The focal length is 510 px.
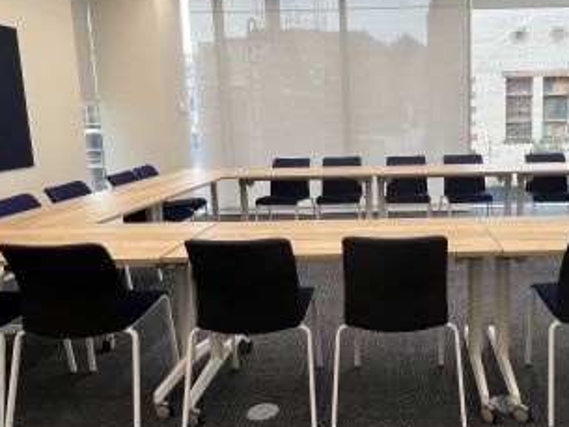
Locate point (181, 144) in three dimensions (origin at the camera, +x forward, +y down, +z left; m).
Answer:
(6.96, -0.90, 1.20)

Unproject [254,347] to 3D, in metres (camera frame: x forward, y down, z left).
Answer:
(3.27, 0.81, 0.13)

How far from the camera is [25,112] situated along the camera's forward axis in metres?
5.25

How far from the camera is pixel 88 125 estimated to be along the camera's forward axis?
6.67 meters

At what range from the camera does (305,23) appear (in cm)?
672

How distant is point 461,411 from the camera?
2194 mm

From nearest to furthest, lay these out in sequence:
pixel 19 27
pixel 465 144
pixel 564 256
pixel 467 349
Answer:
pixel 564 256
pixel 467 349
pixel 19 27
pixel 465 144

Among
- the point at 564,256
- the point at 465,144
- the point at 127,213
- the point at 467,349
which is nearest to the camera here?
the point at 564,256

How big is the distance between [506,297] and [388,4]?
16.7ft

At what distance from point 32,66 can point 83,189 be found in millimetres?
1429

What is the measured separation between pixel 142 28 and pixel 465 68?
3938 mm

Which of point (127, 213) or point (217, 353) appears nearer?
point (217, 353)

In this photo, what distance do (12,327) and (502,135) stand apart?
5754 mm

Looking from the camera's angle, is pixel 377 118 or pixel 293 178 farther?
pixel 377 118

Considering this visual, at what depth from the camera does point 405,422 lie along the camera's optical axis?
7.58ft

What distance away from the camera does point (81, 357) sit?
3384 millimetres

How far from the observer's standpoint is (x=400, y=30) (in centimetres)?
645

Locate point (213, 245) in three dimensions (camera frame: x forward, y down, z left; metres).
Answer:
(2.20, 0.12, 0.25)

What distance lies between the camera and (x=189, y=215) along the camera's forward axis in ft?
18.8

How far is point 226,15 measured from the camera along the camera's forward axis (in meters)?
6.93

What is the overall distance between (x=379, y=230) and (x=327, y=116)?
4409mm

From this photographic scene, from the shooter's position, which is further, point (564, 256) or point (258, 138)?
point (258, 138)

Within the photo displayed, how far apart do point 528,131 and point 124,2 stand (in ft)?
17.3
